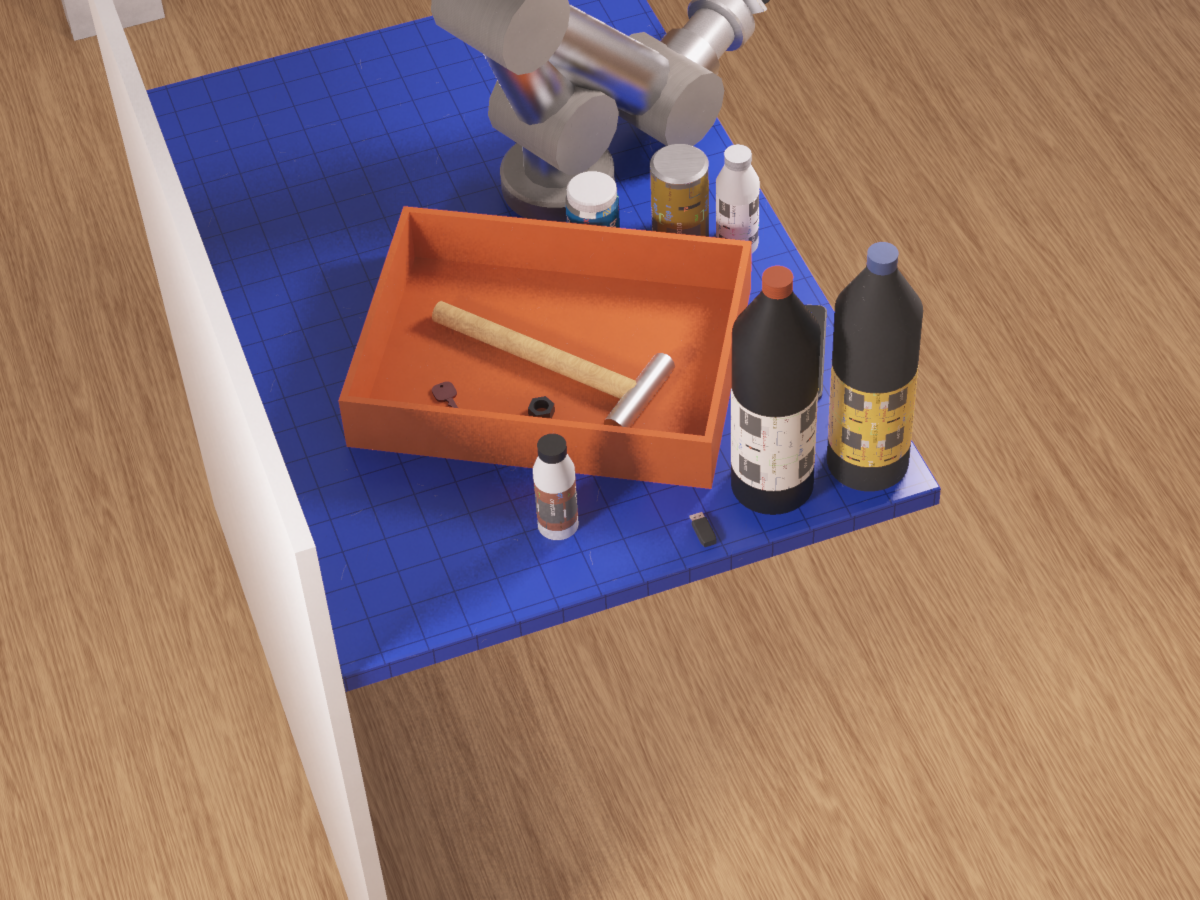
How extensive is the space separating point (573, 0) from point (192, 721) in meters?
1.131

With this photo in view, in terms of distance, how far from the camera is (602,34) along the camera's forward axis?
270.8cm

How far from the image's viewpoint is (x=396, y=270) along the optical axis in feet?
8.951

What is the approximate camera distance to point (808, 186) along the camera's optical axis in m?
4.043

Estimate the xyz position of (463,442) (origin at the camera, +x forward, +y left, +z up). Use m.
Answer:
(2.587, 0.146, 0.008)

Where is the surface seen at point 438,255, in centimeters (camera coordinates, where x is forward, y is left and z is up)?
(280.2, 18.7, 22.5)

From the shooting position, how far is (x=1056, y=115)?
4134 millimetres

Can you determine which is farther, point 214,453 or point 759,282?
point 214,453

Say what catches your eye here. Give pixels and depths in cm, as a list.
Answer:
- bottle (737,197): 272.2 cm

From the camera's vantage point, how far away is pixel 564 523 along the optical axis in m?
2.515

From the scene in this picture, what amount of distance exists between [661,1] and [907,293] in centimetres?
210.2

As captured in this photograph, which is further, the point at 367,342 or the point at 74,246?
the point at 74,246

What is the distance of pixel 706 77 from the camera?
9.260ft

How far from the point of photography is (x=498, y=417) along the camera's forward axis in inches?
100.32

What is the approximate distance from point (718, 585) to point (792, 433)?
1078mm

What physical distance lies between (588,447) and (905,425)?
13.10 inches

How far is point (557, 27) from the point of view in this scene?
8.581 ft

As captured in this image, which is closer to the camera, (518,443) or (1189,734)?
(518,443)
